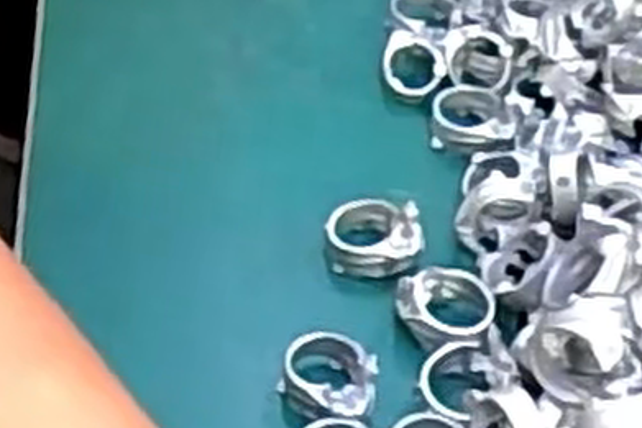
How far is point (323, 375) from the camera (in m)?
0.350
